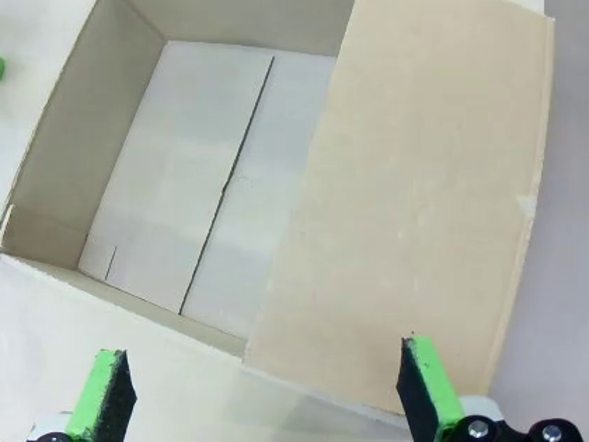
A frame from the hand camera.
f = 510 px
Let me know the depth of the surface at (x=170, y=404). (Unit: cm) Roughly is fine. Just the number.
27
Quick check: how far is the surface at (x=110, y=38) from the surface at (x=147, y=0)? (Unit: cm) Roughly is fine. Just the number.
5
How far does the camera sit from the surface at (x=110, y=38)? (Unit: cm) Roughly is fine. Just the number.
40
what is distance of the surface at (x=159, y=134) to the camera
(Unit: cm) Roughly is fine. Just the number.
45
what is distance of the surface at (x=519, y=136) to the camera
(Unit: cm) Roughly is fine. Just the number.
26
Is the separation between the surface at (x=422, y=174) and the camera under 20 cm? Answer yes or no.
No.
depth from camera for the surface at (x=147, y=0)
(Unit: cm) Roughly is fine. Just the number.
40
